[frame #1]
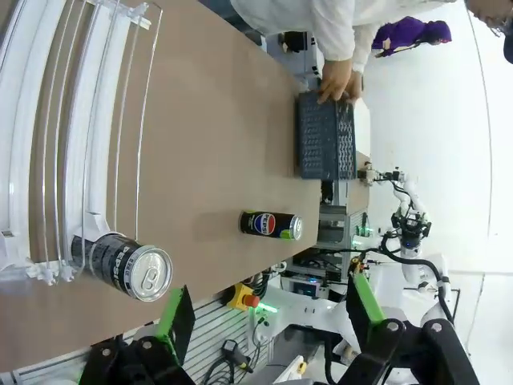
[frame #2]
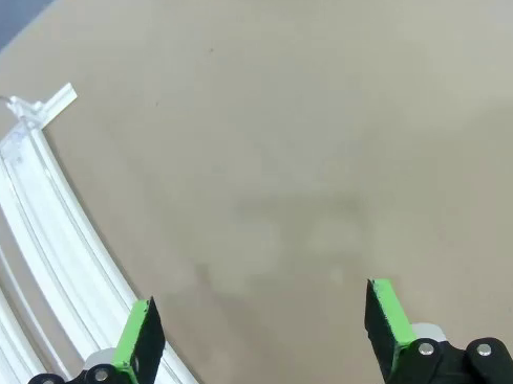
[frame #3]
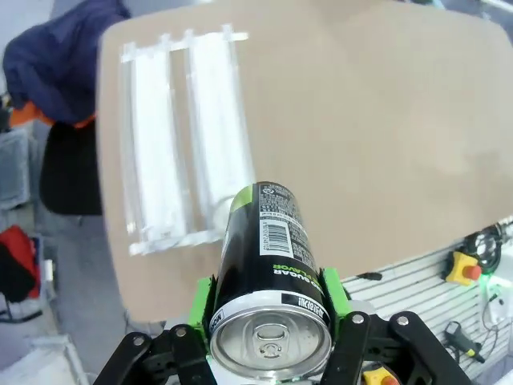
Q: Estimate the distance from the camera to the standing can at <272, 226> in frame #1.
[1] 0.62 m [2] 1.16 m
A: [1] 0.62 m
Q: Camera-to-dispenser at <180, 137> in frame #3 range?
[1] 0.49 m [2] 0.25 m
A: [1] 0.49 m
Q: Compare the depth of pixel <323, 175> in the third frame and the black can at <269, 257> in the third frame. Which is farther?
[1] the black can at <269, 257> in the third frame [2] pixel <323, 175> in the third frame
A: [2] pixel <323, 175> in the third frame
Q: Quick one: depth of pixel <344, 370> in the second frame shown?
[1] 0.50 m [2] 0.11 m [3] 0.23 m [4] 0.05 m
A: [3] 0.23 m
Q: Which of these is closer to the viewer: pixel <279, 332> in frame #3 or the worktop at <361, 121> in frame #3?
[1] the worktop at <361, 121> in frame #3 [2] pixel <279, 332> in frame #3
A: [2] pixel <279, 332> in frame #3
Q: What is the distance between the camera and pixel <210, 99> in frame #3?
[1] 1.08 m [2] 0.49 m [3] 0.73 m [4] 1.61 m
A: [2] 0.49 m
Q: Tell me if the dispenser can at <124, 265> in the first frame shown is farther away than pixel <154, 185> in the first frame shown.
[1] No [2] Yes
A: [1] No
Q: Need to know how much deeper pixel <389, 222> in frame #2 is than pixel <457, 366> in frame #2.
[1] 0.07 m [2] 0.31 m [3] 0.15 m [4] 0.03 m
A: [3] 0.15 m
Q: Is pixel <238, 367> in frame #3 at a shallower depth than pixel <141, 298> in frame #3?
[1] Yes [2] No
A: [1] Yes
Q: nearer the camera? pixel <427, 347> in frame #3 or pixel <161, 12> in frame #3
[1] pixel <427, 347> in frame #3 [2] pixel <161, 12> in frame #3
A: [1] pixel <427, 347> in frame #3
